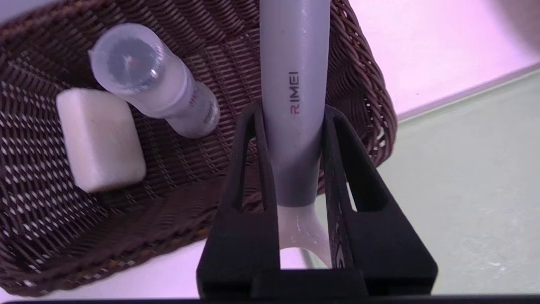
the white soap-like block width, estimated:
0.06 m
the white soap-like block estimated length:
0.09 m
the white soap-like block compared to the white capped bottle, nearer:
the white capped bottle
